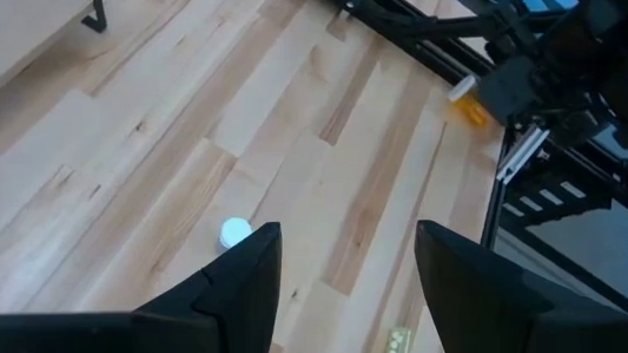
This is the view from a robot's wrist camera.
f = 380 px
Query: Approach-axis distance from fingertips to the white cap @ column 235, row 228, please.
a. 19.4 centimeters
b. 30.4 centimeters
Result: a.
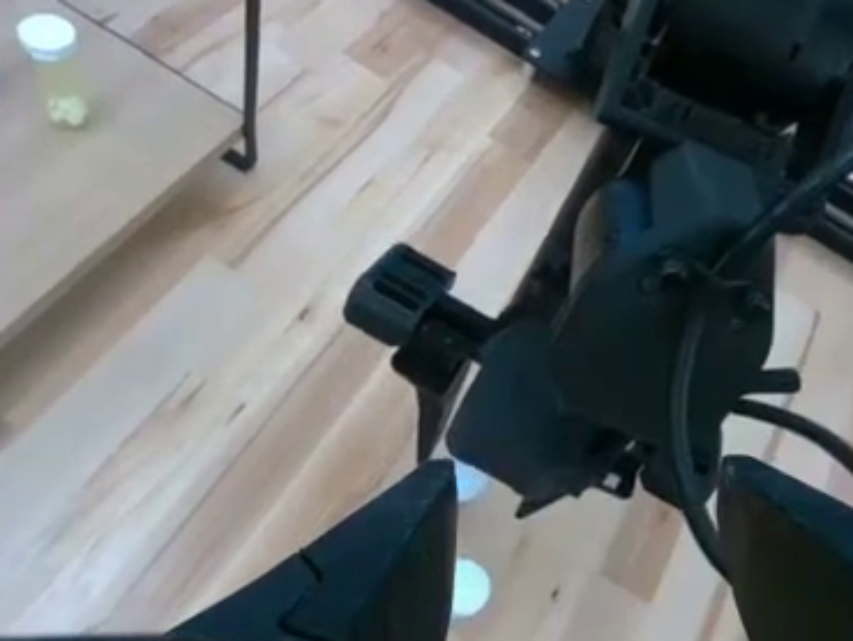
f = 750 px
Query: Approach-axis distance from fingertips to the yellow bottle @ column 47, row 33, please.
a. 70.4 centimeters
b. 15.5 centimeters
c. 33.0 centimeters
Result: c.
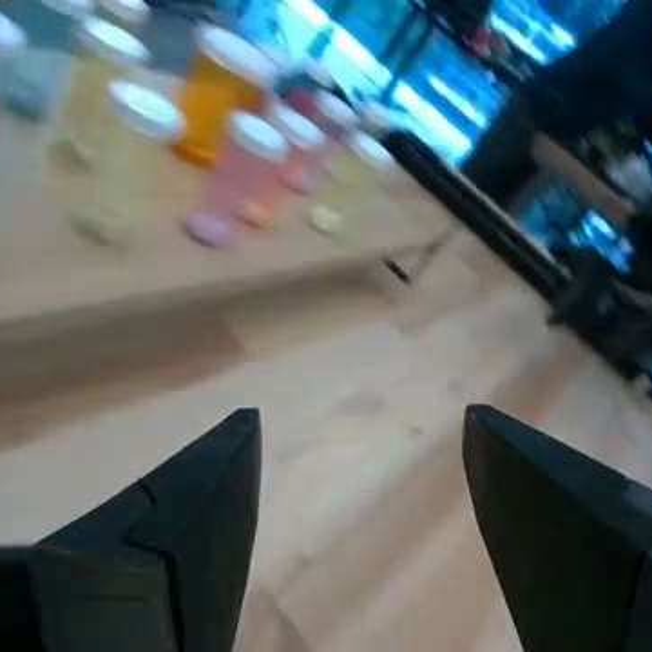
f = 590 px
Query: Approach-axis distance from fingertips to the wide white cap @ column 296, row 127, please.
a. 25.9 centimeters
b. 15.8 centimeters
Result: a.
